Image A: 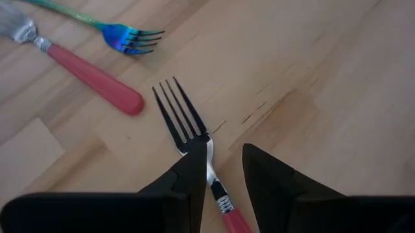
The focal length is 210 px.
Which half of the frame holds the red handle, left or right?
left
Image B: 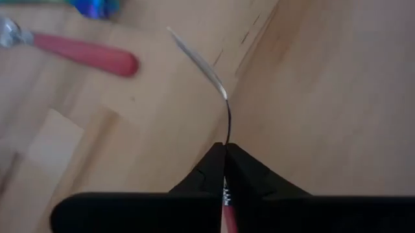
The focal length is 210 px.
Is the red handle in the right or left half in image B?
left
